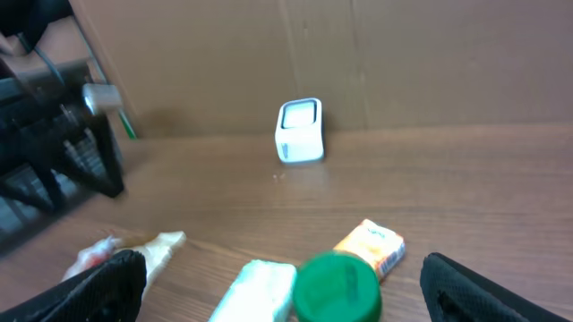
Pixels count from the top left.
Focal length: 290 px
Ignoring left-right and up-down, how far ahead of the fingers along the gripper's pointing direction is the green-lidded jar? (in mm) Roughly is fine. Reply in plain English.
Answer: About 74mm along the axis.
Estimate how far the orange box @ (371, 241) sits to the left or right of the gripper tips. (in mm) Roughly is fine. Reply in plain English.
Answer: It comes to 94mm to the right.
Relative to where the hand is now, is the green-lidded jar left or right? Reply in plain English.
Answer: Should be right.
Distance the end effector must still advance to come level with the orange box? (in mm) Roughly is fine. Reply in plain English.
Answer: 180mm forward.
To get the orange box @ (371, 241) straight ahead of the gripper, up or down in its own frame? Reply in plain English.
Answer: The gripper should go down.
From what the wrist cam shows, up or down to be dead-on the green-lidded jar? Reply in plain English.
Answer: Move the hand down.
